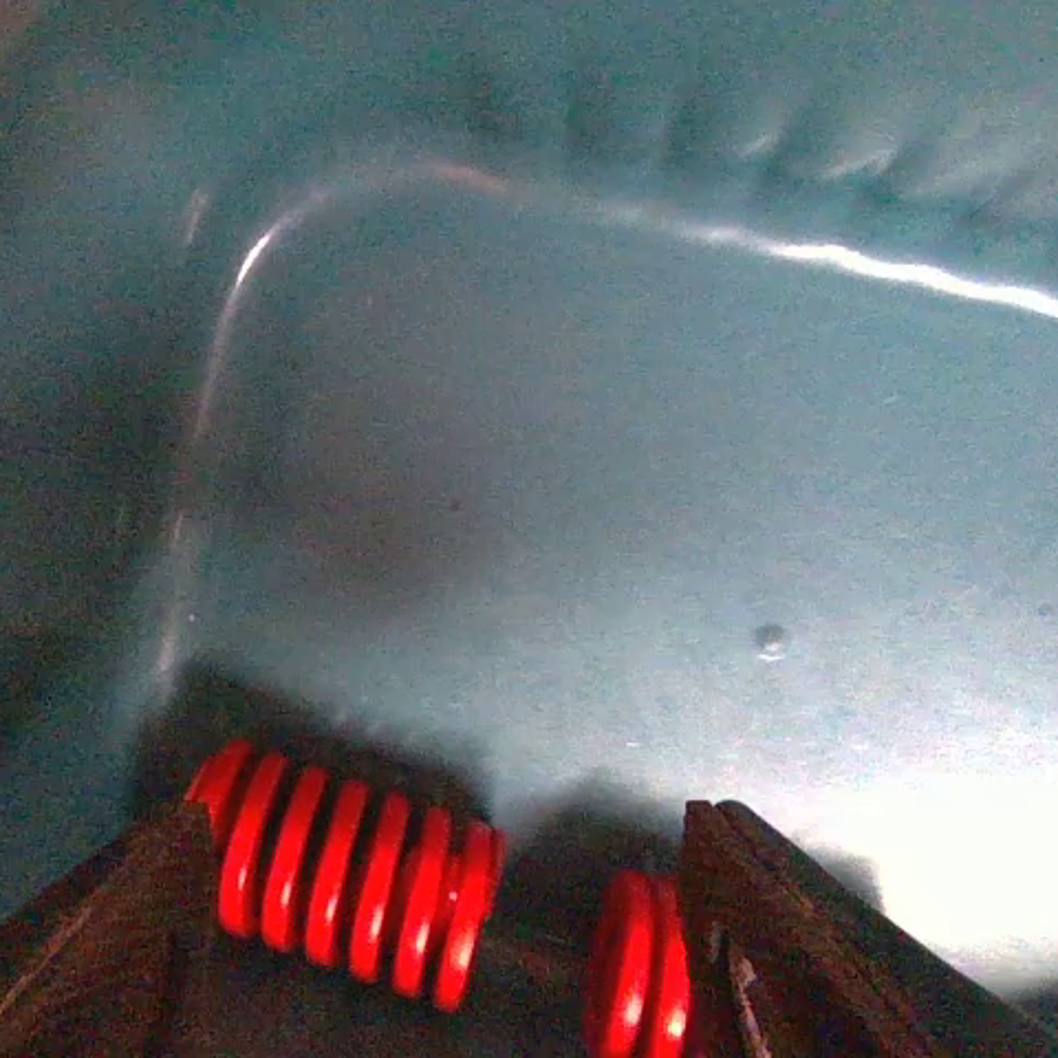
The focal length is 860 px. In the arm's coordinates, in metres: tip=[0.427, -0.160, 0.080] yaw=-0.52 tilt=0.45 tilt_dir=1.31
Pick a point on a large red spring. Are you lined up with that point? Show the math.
Large red spring: at (380, 891)
Spot straight below the gripper: (485, 720)
Error right in the image: about -0.014 m
Error up in the image: about -0.020 m
Image right, in the arm's axes = (cos(yaw), sin(yaw)) = (cos(-0.52), sin(-0.52)) = (0.868, -0.497)
Image up, in the arm's axes = (-sin(yaw), cos(yaw)) = (0.497, 0.868)
Move = error right * image right + error up * image up = -0.014 * (0.868, -0.497) + (-0.020) * (0.497, 0.868) = (-0.022, -0.010) m
New position = tip + move = (0.427, -0.160) + (-0.022, -0.010) = (0.405, -0.170) m
Distance to move = sqrt((-0.022)^2 + (-0.010)^2) = 0.024 m
Lined up (within 0.02 m)? 0.024 >= 0.02, so no
